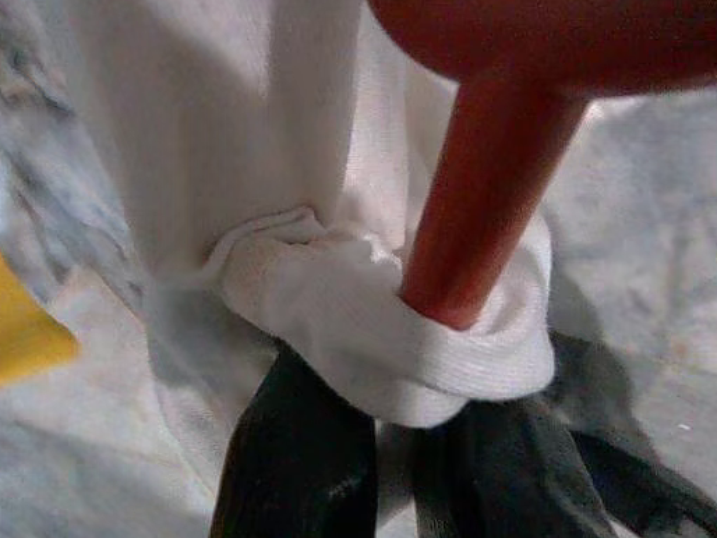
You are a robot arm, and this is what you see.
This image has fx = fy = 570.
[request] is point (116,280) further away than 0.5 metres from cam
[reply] Yes
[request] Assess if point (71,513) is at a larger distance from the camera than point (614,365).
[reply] Yes
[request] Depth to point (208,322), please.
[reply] 0.085 metres
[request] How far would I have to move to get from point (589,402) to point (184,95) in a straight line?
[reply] 0.624 metres
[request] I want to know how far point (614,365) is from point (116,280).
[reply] 0.648 metres
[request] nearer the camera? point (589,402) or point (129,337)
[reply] Point (589,402)
